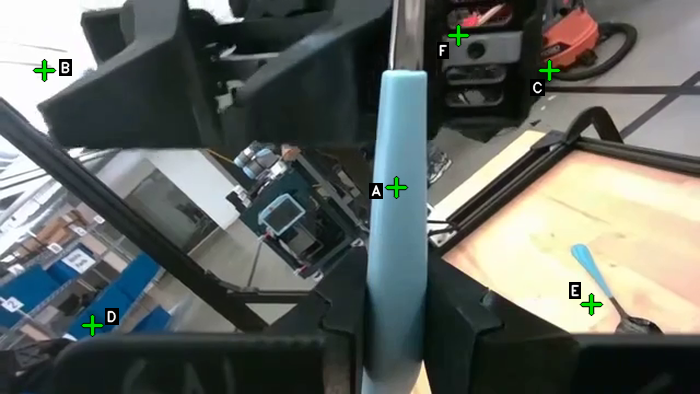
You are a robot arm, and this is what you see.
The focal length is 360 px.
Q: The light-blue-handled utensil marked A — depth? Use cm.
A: 8cm
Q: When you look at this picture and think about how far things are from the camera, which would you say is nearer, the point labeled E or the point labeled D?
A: the point labeled E
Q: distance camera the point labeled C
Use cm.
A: 289cm
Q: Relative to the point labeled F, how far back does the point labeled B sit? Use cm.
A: 324cm
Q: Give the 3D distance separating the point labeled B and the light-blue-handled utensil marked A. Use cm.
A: 459cm
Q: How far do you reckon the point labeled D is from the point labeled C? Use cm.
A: 450cm
